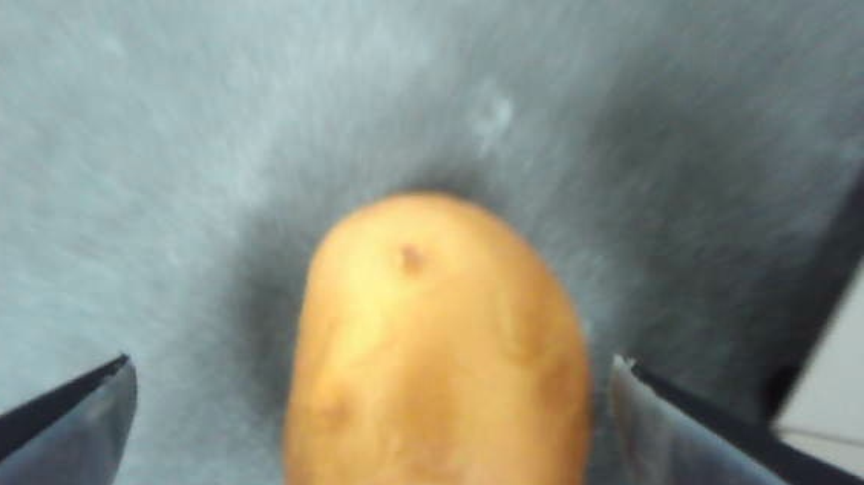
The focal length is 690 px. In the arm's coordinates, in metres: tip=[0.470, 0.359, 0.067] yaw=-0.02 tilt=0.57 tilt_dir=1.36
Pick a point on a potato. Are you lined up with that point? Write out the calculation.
Potato: at (435, 389)
Spot straight below the gripper: (385, 374)
Gap right in the picture ≈ 0.008 m
Gap up in the picture ≈ -0.002 m
Picture right, in the arm's axes = (cos(yaw), sin(yaw)) = (cos(-0.02), sin(-0.02)) = (1.000, -0.020)
Picture up, in the arm's axes = (-sin(yaw), cos(yaw)) = (0.020, 1.000)
Move = gap right · picture right + gap up · picture up = 0.008 · (1.000, -0.020) + (-0.002) · (0.020, 1.000) = (0.008, -0.002) m
Goal = tip + move = (0.470, 0.359) + (0.008, -0.002) = (0.478, 0.357) m
Length of the move = √(0.008² + (-0.002)²) = 0.008 m
Lined up (within 0.02 m)? 0.008 < 0.02, so yes
